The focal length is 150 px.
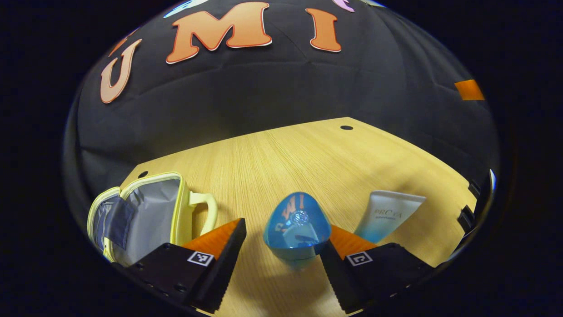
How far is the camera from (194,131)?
0.512 metres

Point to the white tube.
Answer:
[388, 215]

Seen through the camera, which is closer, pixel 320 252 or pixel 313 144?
pixel 320 252

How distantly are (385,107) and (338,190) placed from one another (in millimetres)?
776

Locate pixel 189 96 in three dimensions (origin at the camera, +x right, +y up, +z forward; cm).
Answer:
(-33.3, 25.7, 40.6)

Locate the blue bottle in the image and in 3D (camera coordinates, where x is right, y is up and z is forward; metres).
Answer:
(296, 229), at (0.012, -0.061, 0.097)

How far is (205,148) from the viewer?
0.538 metres

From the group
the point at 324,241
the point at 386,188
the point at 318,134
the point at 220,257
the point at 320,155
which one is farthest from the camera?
the point at 318,134

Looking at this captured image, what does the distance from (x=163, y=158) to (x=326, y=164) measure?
2.219 feet

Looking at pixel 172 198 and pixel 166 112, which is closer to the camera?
pixel 172 198

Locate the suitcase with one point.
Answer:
(140, 211)

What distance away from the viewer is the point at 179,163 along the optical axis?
45.4cm

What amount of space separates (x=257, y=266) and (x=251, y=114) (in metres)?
0.545

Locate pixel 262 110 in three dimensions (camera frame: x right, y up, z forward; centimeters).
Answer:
(-7.3, 21.4, 54.4)

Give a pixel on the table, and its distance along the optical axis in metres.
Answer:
(306, 152), 0.412 metres

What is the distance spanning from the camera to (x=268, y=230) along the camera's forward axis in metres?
0.107

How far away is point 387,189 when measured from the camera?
236 mm

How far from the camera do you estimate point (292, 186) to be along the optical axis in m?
0.295

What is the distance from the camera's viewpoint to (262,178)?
1.095ft

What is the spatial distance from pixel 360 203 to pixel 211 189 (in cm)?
31.9

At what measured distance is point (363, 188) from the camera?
0.840ft
